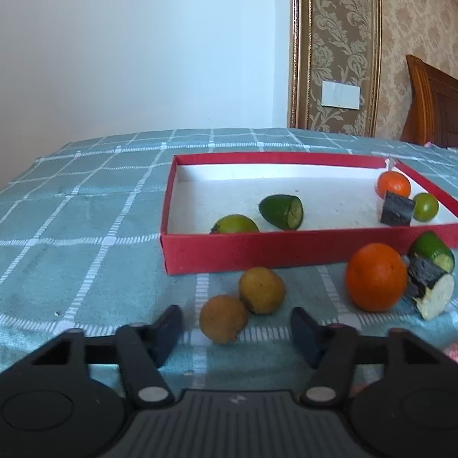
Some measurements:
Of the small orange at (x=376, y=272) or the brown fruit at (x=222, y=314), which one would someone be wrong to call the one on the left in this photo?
The small orange
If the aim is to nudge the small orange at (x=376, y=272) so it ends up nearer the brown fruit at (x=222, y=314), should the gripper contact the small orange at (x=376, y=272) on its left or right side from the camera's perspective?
Right
